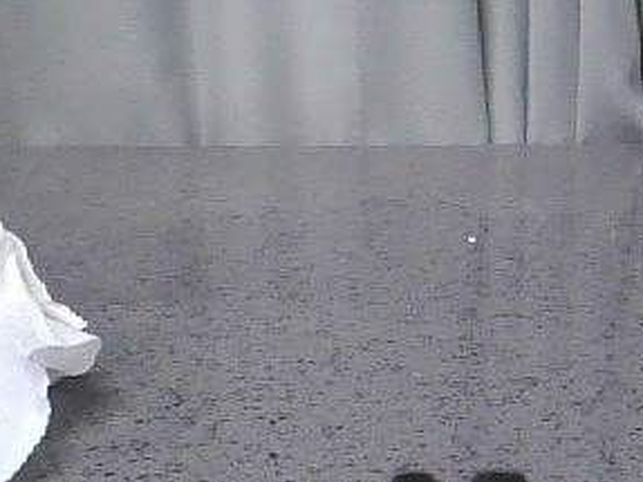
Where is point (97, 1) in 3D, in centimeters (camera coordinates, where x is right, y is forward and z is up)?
(-14.1, 73.0, 15.3)

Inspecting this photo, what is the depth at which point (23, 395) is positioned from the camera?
36.2 cm

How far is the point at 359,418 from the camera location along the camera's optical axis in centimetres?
37.3

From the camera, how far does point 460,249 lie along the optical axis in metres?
0.533

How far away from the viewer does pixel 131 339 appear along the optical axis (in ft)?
1.468

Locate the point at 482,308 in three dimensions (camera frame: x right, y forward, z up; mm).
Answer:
(68, 461, -28)

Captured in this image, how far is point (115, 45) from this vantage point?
0.739 m

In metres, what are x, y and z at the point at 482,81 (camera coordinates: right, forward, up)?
(0.108, 0.732, 0.107)

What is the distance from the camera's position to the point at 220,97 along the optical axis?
75.0 centimetres

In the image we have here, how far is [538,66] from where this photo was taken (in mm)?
715

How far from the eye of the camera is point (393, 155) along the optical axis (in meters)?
0.712

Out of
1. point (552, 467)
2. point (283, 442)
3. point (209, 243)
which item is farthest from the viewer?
point (209, 243)

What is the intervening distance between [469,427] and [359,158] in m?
0.366

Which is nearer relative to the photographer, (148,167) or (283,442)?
(283,442)

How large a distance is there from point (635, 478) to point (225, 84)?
19.05 inches

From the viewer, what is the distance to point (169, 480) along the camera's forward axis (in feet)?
1.126

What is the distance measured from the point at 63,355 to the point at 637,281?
0.246 metres

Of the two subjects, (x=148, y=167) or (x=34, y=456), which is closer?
(x=34, y=456)

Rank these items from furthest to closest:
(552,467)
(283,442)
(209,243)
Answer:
(209,243)
(283,442)
(552,467)

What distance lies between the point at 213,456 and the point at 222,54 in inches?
17.05

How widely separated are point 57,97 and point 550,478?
516 millimetres

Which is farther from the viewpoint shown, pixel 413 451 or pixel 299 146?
pixel 299 146

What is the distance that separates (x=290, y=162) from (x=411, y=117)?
93mm
